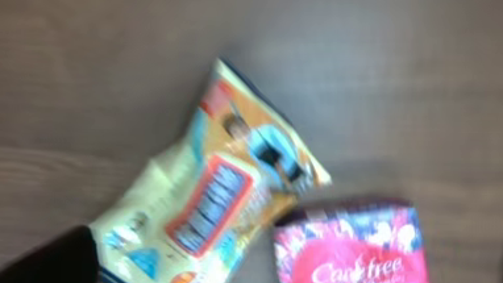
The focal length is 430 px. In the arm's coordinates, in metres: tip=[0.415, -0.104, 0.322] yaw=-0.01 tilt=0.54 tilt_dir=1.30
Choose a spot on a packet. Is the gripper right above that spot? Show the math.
Packet: at (223, 183)
Where the gripper would land: (242, 158)
Offset right in the picture ≈ -0.016 m
Offset up in the picture ≈ -0.022 m
Picture right, in the arm's axes = (cos(yaw), sin(yaw)) = (cos(-0.01), sin(-0.01)) = (1.000, -0.010)
Picture up, in the arm's axes = (-sin(yaw), cos(yaw)) = (0.010, 1.000)
Move = offset right × picture right + offset up × picture up = -0.016 × (1.000, -0.010) + (-0.022) × (0.010, 1.000) = (-0.016, -0.022) m
Goal = tip + move = (0.415, -0.104) + (-0.016, -0.022) = (0.399, -0.126) m
Distance to move = √((-0.016)² + (-0.022)²) = 0.027 m
Lined up (within 0.02 m)? 0.027 ≥ 0.02, so no
